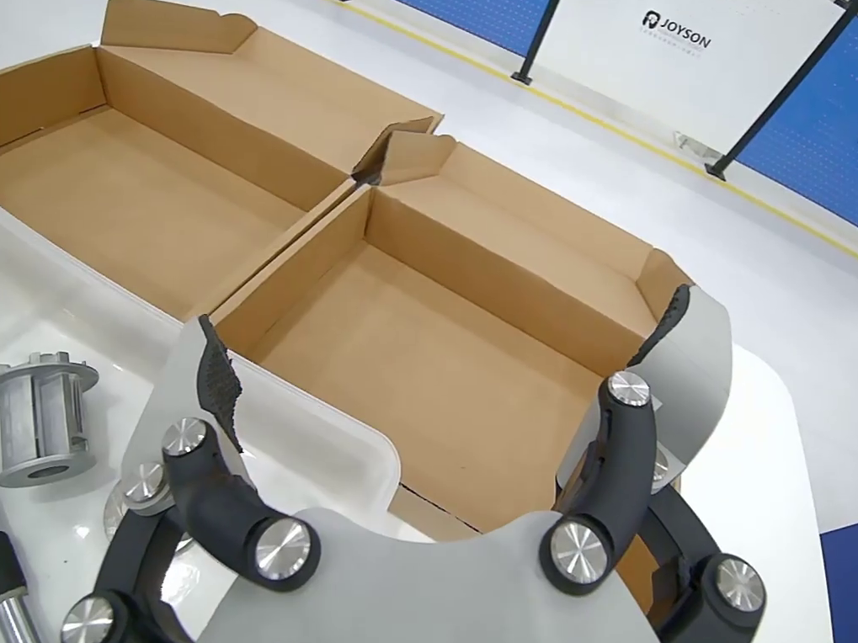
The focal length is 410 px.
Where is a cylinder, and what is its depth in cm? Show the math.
Position in the image: (39, 424)
Opposite edges: (31, 355), (59, 480)
Apparent span = √((59 − 31)² + (480 − 355)²) = 128 px
Physical span ≈ 7.2 cm
Depth = focal length × physical span / apparent span = 410 × 7.2 / 128 = 23.1 cm
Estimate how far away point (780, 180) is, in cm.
259.7
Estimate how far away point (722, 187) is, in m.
2.60
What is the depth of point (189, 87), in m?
0.40
